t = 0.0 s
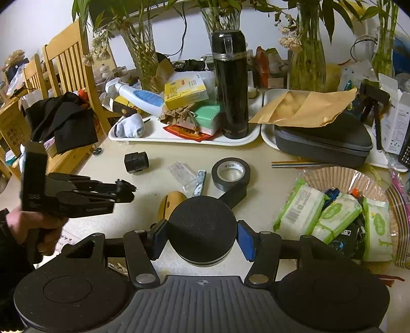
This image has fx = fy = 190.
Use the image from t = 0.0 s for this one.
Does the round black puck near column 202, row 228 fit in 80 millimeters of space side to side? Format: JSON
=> {"result": true}
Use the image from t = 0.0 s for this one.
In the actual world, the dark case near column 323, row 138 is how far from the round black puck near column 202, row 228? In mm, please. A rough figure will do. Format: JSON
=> {"result_mm": 277}
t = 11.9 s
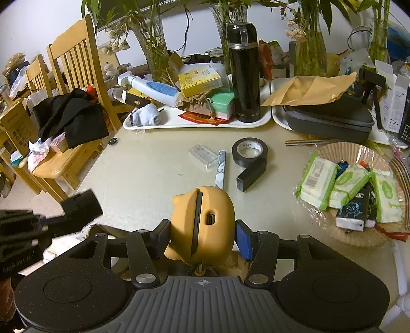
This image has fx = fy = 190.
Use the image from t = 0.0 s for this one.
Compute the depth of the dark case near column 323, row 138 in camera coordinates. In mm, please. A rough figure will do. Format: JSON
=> {"result_mm": 280}
